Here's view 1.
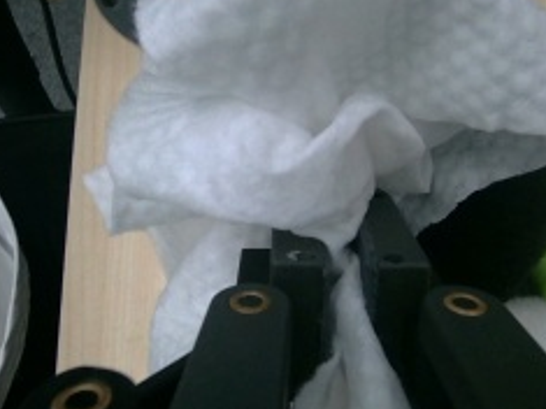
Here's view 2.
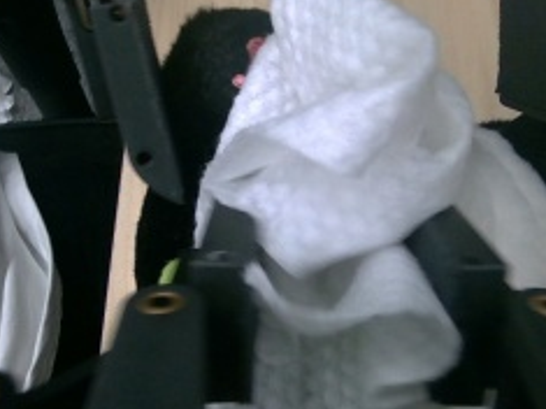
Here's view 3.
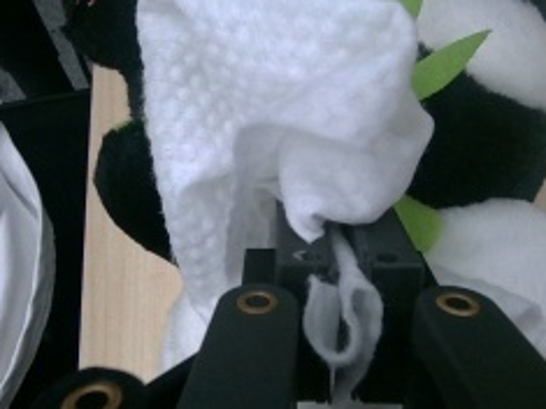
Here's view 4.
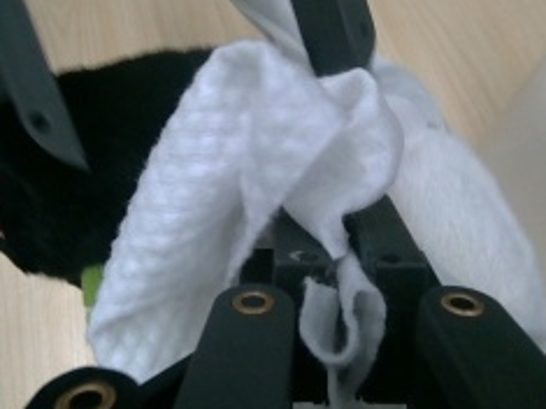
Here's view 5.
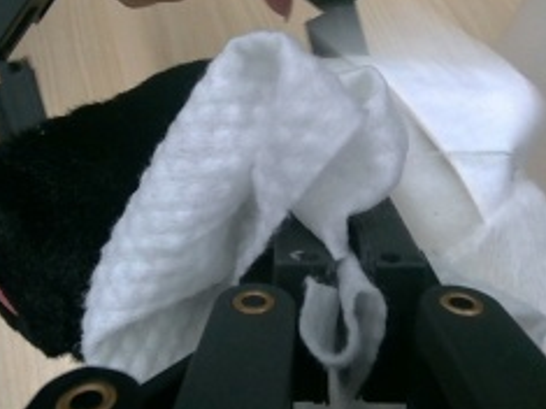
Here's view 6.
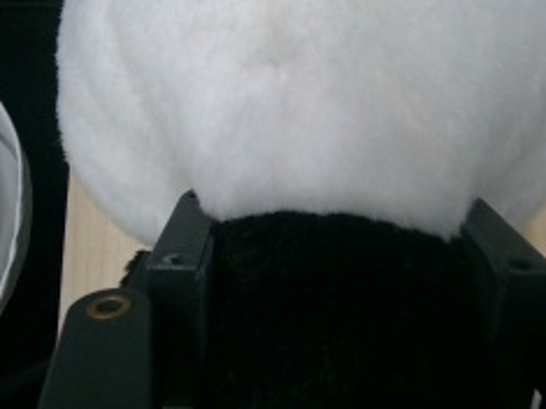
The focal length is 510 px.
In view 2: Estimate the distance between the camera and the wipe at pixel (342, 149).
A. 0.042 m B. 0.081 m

B. 0.081 m

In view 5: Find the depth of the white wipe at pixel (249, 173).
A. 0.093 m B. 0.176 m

A. 0.093 m

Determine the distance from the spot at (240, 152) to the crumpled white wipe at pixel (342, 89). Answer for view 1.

0.020 m

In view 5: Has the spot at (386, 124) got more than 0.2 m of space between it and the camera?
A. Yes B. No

B. No

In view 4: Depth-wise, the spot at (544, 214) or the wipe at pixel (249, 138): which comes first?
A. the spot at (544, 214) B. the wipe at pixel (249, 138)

B. the wipe at pixel (249, 138)

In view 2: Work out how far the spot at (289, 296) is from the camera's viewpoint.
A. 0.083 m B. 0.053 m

A. 0.083 m

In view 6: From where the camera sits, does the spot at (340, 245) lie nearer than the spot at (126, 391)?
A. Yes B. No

B. No

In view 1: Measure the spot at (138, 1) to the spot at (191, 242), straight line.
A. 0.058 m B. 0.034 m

A. 0.058 m

